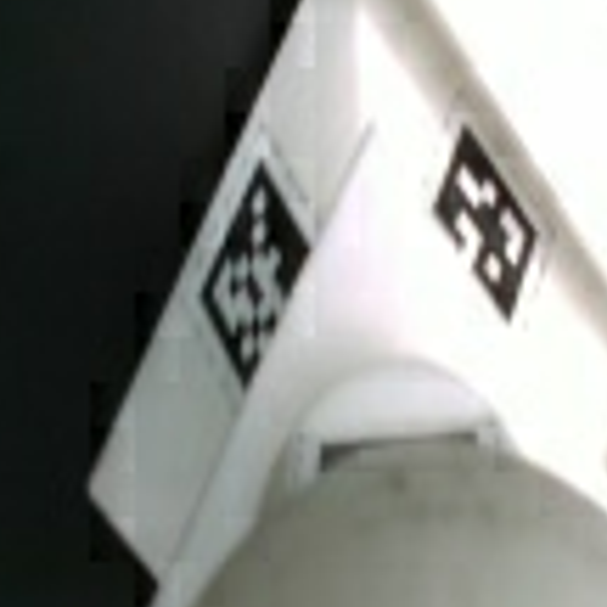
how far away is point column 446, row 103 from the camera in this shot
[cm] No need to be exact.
approximately 17 centimeters
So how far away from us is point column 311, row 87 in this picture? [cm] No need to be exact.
approximately 18 centimeters
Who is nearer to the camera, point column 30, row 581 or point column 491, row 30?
point column 491, row 30
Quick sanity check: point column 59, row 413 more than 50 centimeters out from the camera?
no
